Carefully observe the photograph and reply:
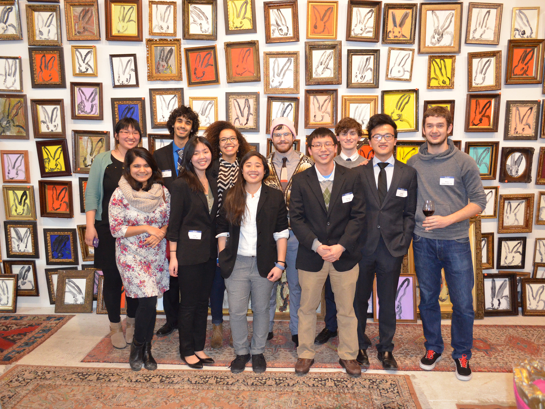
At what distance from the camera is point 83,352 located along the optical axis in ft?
10.8

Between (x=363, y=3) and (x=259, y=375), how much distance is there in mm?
4028

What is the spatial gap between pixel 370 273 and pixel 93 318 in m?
3.23

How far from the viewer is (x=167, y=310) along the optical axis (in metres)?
3.58

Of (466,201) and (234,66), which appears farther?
(234,66)

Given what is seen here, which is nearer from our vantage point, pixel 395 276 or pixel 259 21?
pixel 395 276

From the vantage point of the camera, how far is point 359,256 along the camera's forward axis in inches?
111

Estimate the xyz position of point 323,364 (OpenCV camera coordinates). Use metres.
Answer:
(0.45, 1.41, 3.07)

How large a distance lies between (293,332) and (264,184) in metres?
1.52

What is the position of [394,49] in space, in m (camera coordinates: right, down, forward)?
(1.41, -1.79, 4.02)

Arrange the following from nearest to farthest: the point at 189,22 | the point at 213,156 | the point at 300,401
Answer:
1. the point at 300,401
2. the point at 213,156
3. the point at 189,22

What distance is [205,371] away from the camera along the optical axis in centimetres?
299

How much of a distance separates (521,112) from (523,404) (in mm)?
4105

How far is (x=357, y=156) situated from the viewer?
3.25 metres

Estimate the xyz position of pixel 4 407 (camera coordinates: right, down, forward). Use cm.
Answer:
(-198, 150, 254)

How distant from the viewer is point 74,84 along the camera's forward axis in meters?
4.14

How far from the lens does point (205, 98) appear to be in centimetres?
416

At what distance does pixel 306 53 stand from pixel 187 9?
1468 millimetres

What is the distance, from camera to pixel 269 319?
3.03 m

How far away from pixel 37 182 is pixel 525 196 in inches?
236

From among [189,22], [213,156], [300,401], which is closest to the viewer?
[300,401]

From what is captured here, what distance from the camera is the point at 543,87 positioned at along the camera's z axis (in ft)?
13.3
